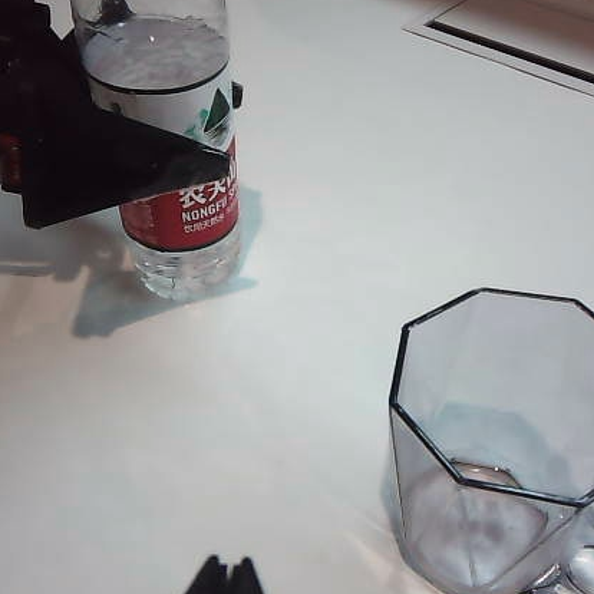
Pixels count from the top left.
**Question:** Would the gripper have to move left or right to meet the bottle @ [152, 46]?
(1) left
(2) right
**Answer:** 1

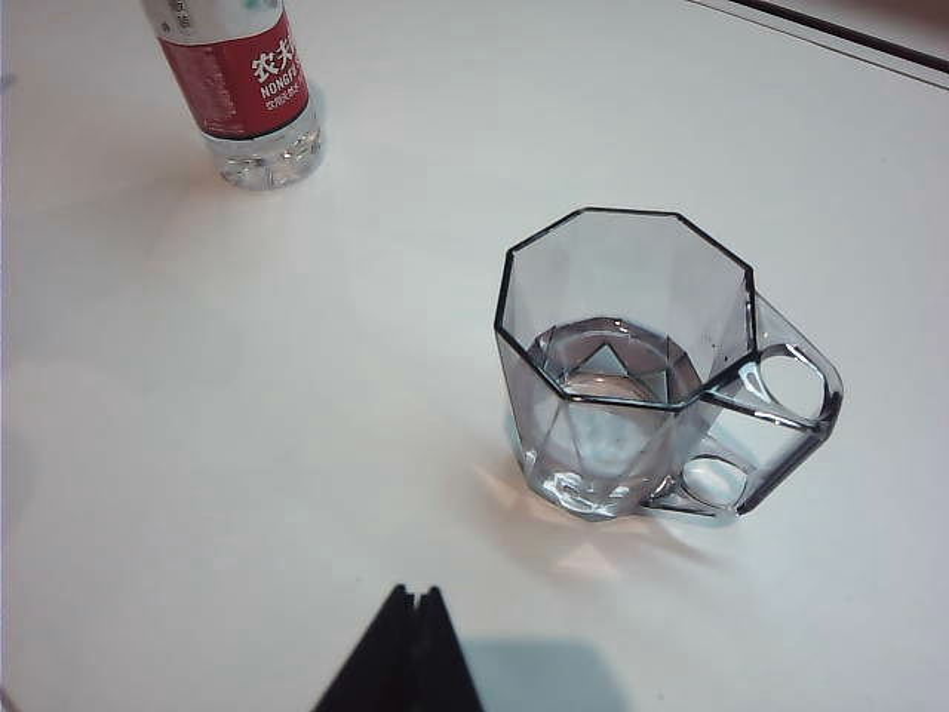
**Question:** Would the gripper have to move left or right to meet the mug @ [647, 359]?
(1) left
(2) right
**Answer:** 2

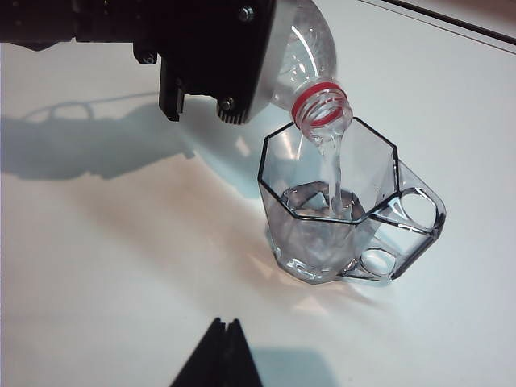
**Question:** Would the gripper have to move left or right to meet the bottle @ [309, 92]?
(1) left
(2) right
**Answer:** 2

